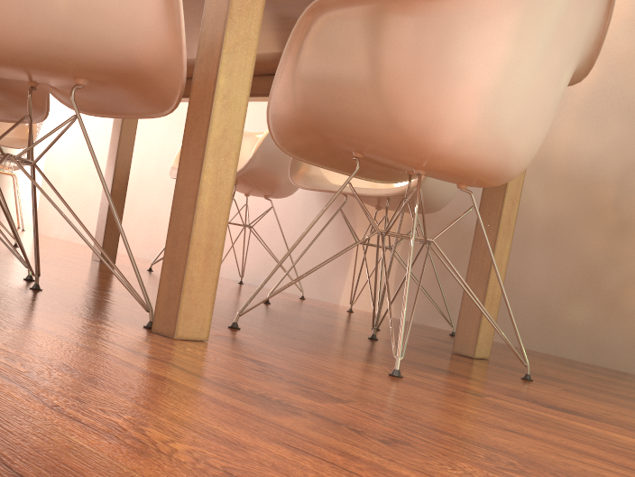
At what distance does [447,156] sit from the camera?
160 cm

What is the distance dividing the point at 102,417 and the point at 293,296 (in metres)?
2.75

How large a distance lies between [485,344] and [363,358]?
0.58 m

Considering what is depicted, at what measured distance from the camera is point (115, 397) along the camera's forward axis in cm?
88

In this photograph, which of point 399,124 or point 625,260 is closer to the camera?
point 399,124

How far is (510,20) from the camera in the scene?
1.53 metres

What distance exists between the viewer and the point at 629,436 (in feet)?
3.99

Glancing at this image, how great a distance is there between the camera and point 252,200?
408cm

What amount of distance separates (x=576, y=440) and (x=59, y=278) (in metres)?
1.63

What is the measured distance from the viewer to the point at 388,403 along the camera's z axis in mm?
1143

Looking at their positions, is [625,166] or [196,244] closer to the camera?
[196,244]

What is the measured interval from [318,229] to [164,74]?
2228 mm

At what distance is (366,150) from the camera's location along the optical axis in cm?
172

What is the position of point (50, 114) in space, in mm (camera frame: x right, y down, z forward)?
(-2380, -1091, 7406)

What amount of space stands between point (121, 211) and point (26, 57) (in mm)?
2205

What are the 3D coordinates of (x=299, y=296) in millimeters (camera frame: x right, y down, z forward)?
(-80, 265, 3618)

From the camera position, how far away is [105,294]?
208 cm

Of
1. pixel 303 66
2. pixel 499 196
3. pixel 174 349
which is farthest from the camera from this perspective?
pixel 499 196

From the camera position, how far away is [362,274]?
3470 millimetres

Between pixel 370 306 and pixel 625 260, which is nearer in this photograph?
pixel 625 260

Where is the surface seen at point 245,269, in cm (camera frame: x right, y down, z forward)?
(-36, 16, 404)

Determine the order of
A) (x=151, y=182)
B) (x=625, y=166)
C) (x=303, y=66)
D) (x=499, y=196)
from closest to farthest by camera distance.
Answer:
(x=303, y=66)
(x=499, y=196)
(x=625, y=166)
(x=151, y=182)

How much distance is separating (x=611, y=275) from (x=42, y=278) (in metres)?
1.80
